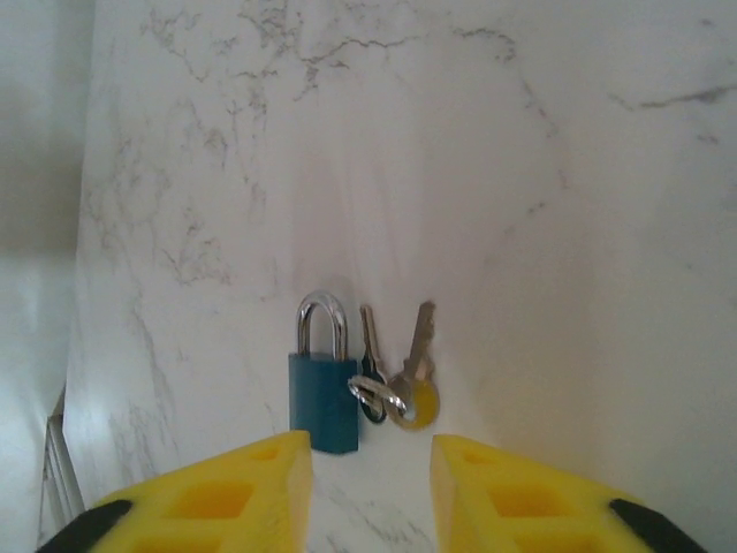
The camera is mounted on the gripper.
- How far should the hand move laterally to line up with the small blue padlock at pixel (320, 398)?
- Roughly 0.5 inches to the left.
